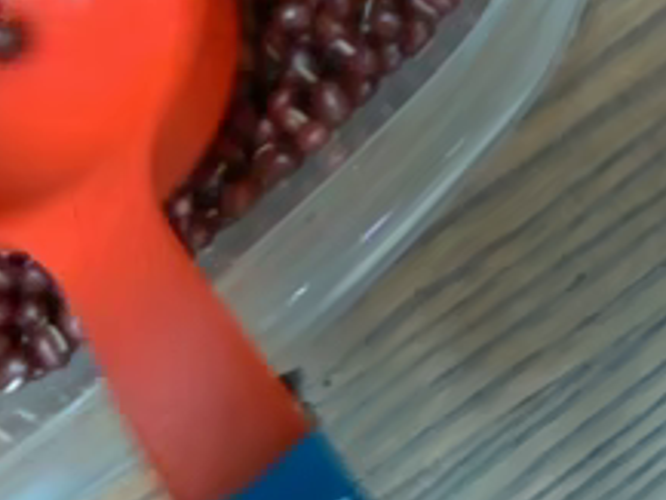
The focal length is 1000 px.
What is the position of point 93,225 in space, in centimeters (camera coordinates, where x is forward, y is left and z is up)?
(12.7, 3.0, 0.3)

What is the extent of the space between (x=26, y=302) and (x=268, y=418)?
6.7 centimetres

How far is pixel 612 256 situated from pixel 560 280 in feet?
0.04

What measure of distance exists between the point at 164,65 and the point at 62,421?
0.05 meters

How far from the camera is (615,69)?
18.4 cm

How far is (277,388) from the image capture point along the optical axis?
12.3 centimetres

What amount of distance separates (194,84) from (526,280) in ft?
0.28

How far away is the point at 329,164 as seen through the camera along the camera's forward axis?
16.4 centimetres

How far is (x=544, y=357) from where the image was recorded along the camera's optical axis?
0.649 ft

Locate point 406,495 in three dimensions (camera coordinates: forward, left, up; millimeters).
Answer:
(207, -15, -51)

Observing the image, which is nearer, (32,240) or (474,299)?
(32,240)

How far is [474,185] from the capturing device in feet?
0.63

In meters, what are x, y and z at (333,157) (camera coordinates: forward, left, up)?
(0.163, 0.000, 0.015)

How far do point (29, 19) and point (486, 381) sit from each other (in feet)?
0.36

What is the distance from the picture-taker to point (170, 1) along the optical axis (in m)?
0.15

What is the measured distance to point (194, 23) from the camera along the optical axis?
14.0cm

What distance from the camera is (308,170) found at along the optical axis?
0.16 meters

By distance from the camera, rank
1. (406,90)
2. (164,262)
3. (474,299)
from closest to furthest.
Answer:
(164,262), (406,90), (474,299)

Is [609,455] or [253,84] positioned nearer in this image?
[253,84]

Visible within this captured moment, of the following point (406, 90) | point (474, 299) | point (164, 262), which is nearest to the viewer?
point (164, 262)

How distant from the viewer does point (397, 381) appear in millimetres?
202

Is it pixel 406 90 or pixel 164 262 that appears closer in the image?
pixel 164 262
